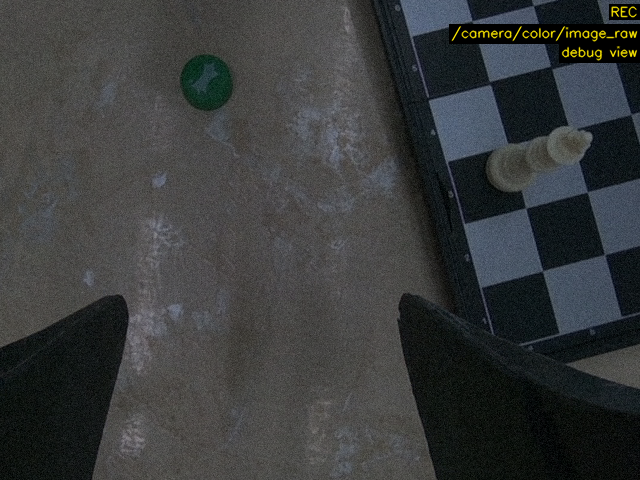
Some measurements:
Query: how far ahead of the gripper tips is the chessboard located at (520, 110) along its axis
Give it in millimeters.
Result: 142
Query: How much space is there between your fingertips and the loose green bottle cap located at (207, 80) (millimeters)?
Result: 166
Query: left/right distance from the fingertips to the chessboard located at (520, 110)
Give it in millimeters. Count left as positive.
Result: -141
